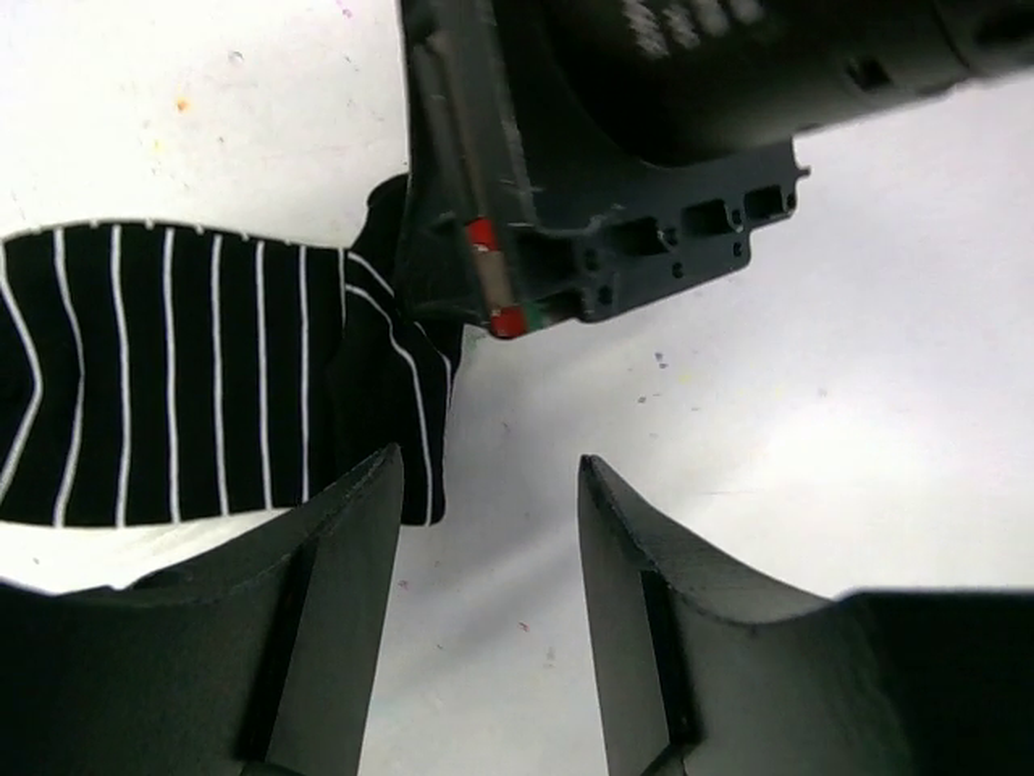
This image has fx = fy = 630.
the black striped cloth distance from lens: 171 millimetres
